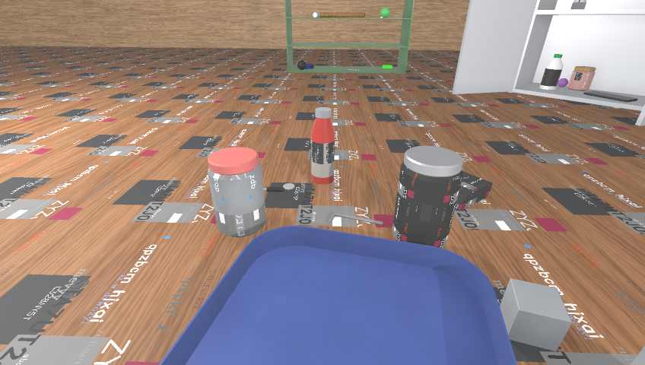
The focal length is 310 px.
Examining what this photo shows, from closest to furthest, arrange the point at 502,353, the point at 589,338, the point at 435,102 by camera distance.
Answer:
the point at 502,353 → the point at 589,338 → the point at 435,102

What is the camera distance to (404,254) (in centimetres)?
41.6

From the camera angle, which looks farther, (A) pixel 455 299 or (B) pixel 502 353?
(A) pixel 455 299

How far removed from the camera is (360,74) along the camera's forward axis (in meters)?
1.846

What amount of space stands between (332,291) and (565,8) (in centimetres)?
173.5

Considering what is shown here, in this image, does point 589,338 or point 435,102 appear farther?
point 435,102

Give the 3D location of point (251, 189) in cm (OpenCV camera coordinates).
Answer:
(-10.0, 1.0, 44.2)

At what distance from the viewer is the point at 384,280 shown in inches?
15.46

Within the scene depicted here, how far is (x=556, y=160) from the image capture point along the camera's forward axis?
2.437ft

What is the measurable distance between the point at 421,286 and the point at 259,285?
19.8 centimetres

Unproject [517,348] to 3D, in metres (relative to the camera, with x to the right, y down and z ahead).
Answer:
(0.196, 0.167, 0.316)

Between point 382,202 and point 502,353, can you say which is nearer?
point 502,353

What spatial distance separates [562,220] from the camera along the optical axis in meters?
0.518

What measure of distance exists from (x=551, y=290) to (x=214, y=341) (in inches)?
13.75

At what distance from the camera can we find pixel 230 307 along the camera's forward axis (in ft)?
1.165

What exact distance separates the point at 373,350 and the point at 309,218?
0.806 ft

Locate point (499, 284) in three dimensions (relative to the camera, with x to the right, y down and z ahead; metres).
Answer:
(0.221, 0.128, 0.392)

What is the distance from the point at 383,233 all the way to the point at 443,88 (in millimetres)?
1240

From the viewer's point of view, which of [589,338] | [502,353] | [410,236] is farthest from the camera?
[410,236]

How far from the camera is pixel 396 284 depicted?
38.7 cm

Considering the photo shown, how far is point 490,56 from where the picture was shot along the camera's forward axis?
1331mm

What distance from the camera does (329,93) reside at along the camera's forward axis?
139.1 centimetres

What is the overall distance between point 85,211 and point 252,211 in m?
0.309
